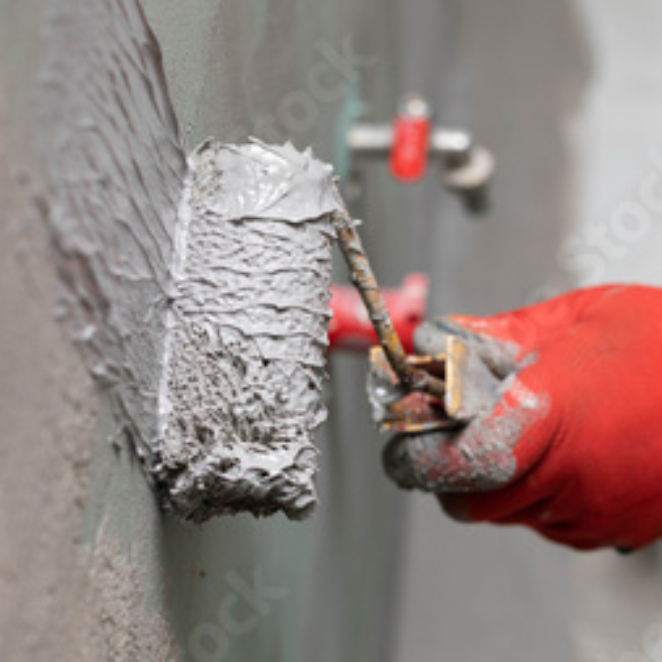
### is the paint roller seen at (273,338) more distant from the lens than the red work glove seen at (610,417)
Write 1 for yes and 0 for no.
0

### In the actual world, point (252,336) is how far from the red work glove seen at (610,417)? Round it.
That's roughly 16 cm.

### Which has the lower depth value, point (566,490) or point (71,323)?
It's point (71,323).

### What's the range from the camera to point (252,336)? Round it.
Maybe 59 cm.

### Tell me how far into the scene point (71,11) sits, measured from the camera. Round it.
Somewhere near 53 cm.

